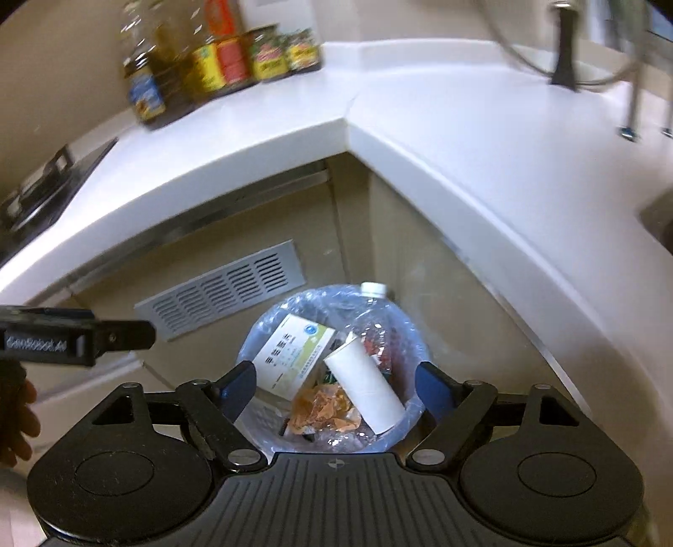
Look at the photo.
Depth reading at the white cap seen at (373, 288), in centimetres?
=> 39.6 centimeters
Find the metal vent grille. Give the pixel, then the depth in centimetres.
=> (223, 290), 38.6 centimeters
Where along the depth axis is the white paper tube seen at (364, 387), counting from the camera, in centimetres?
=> 34.9 centimeters
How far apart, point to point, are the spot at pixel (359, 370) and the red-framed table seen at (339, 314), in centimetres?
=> This photo doesn't show any red-framed table.
